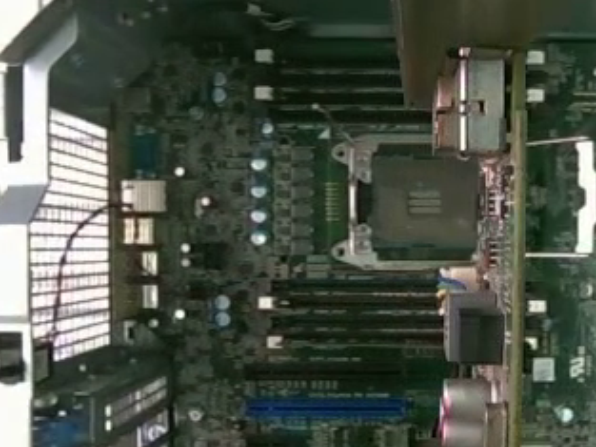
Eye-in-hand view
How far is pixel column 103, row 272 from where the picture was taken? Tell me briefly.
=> From the viewpoint of this photo, pixel column 103, row 272 is 38.8 cm away.
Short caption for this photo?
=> Inside an open computer case
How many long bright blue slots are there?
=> One
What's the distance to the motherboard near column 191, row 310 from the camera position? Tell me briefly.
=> From the viewpoint of this photo, the motherboard near column 191, row 310 is 43.4 cm away.
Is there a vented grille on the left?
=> Yes, there is
